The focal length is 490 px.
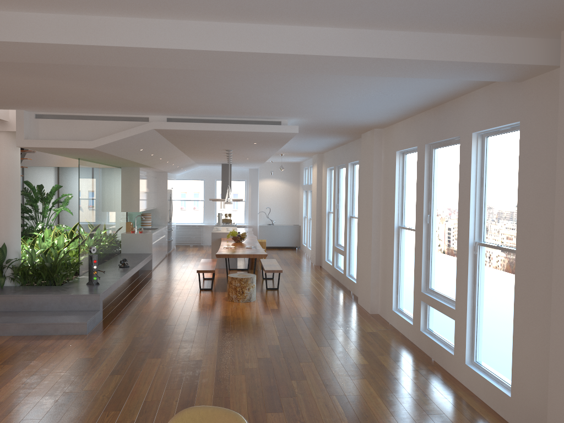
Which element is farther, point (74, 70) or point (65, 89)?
point (65, 89)

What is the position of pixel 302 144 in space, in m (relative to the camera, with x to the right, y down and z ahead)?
(0.40, -1.31, 9.54)

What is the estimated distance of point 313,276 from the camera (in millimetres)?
10293

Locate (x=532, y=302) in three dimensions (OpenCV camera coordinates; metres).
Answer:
(1.81, 0.66, 3.52)

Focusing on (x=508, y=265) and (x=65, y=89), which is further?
(x=65, y=89)

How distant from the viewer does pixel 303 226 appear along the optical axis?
1485 cm

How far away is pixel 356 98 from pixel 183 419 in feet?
11.5

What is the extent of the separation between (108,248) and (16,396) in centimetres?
574

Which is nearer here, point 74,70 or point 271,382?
point 74,70

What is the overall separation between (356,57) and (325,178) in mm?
8342

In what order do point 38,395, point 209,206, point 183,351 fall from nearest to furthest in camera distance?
1. point 38,395
2. point 183,351
3. point 209,206

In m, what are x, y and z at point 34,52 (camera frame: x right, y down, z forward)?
(-1.56, -1.00, 3.07)

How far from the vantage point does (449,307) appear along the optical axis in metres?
4.86

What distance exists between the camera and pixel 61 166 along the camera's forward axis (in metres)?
11.1

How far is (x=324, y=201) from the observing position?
11502 millimetres

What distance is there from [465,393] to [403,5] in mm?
3369

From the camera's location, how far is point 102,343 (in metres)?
5.60

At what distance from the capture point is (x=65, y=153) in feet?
22.7

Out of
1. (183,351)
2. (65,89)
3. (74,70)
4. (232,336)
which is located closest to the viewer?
(74,70)

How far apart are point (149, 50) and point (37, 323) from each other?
427 cm

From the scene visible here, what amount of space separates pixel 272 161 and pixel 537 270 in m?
11.7

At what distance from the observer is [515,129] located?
3.93 meters

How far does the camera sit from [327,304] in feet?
25.5
